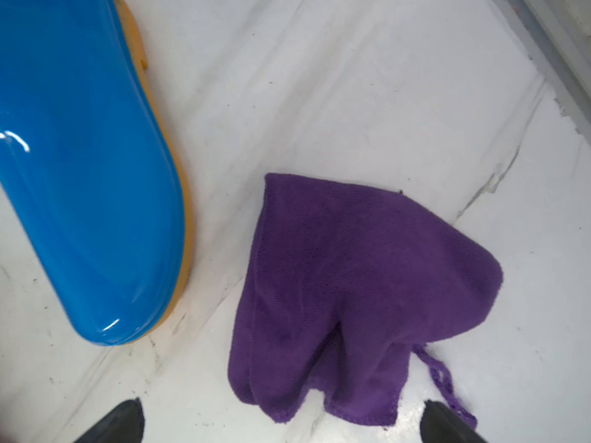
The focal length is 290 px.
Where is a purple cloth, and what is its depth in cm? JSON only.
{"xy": [368, 281], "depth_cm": 14.5}
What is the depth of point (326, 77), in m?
0.19
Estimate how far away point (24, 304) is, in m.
0.21
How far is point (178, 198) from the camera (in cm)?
18.1
